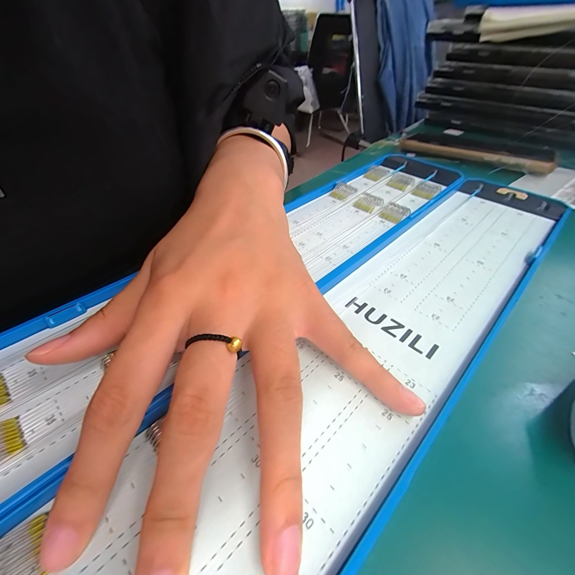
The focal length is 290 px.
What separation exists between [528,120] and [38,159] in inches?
23.16

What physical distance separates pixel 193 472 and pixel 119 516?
36 millimetres

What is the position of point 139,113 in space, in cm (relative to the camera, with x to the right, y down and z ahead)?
(-8.8, -10.4, 17.3)

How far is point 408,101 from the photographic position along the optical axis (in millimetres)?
765

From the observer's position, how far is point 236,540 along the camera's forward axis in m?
0.093

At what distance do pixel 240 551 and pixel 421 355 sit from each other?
0.361ft

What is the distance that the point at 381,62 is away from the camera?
0.719 metres

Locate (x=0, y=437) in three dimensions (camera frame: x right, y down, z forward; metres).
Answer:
(-0.111, 0.058, 0.112)

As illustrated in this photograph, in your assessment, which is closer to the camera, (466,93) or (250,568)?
(250,568)

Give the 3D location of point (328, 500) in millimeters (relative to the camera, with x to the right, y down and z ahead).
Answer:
(14, 74, 101)

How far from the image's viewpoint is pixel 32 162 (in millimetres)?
148

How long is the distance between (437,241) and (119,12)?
0.237 m

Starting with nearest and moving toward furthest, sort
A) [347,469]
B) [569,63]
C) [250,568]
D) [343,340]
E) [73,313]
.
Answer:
[250,568] < [347,469] < [343,340] < [73,313] < [569,63]

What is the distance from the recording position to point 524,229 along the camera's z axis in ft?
0.767

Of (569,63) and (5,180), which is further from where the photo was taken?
(569,63)

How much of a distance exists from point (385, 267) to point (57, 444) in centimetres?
19.3

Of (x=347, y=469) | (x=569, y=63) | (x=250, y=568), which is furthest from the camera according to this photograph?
(x=569, y=63)

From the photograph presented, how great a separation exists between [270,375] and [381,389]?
52 millimetres

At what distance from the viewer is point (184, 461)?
0.086 meters

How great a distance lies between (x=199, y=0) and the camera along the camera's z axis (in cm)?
16.4

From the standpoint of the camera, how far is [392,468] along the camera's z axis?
0.354 ft

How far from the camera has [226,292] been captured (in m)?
0.120
